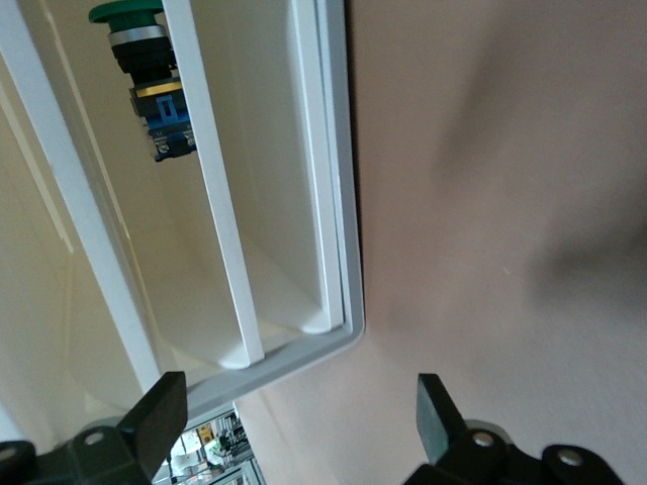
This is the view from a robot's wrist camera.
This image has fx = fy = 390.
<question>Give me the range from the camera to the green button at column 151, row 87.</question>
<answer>Estimated at 19.6 cm.</answer>
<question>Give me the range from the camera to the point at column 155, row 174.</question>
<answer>Estimated at 50.8 cm.</answer>
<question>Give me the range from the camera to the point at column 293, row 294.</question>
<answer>Estimated at 33.6 cm.</answer>
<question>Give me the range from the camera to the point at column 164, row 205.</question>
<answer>Estimated at 52.4 cm.</answer>
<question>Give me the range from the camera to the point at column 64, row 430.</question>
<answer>Estimated at 24.3 cm.</answer>
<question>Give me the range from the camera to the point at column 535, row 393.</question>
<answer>Estimated at 17.5 cm.</answer>
